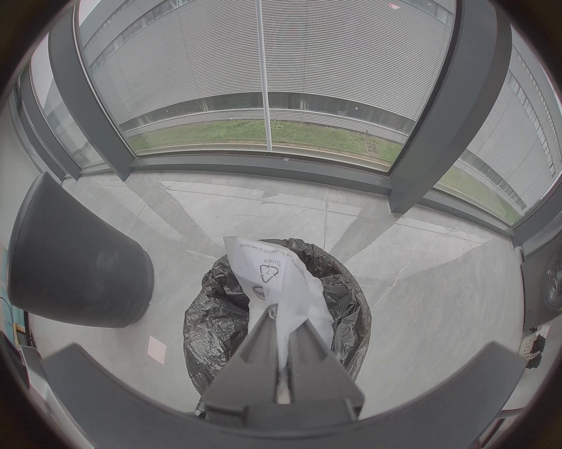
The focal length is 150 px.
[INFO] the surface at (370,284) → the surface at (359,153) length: 467 millimeters
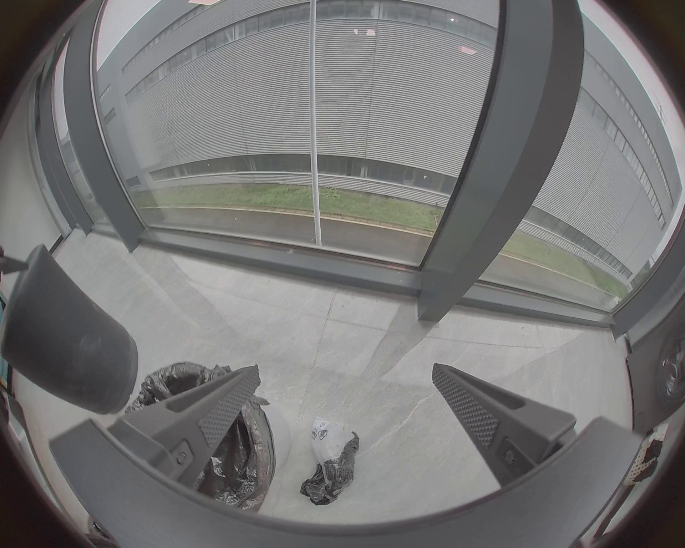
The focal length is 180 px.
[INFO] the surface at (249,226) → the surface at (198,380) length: 538 millimeters
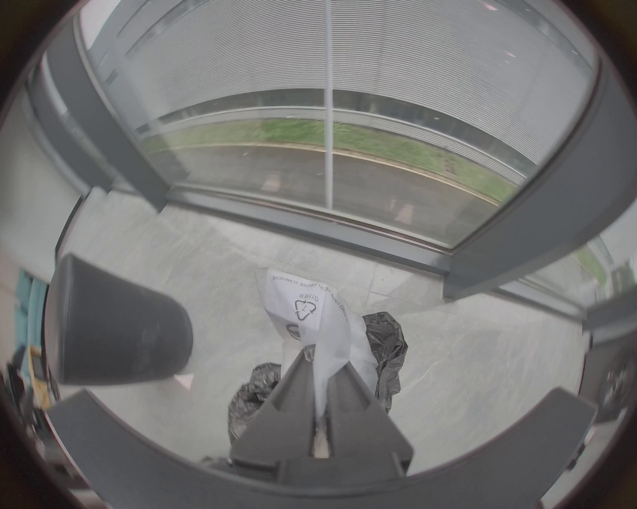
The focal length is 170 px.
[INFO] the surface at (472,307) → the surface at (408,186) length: 512 millimeters
